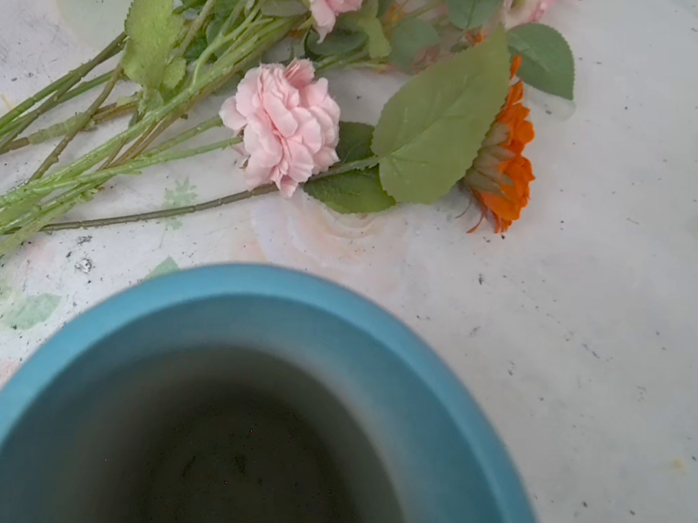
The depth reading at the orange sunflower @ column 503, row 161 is 26.5 centimeters.
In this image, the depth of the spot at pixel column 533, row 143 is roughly 34.2 centimeters.
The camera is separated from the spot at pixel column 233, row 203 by 29.0 centimeters.
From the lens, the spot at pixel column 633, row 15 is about 38.8 centimeters away.
